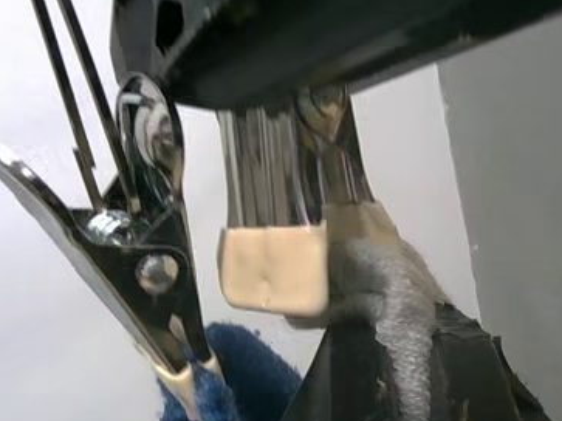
- Compute the depth of the grey sock located at (390, 310) in camera coordinates. Use a full sentence.
- The grey sock located at (390, 310) is at a depth of 81 mm.
- Between the spot at pixel (356, 262) and the end clip located at (291, 231), what's the distance? Use a full sentence.
- The real-world distance between the spot at pixel (356, 262) and the end clip located at (291, 231) is approximately 11 mm.
- Give me the depth of the end clip located at (291, 231). Use a full sentence.
- The end clip located at (291, 231) lies at roughly 94 mm from the camera.
- What's the straight distance from the spot at pixel (363, 31) over to the grey sock located at (390, 310)? Use a full sentence.
- The spot at pixel (363, 31) and the grey sock located at (390, 310) sit about 36 mm from each other.
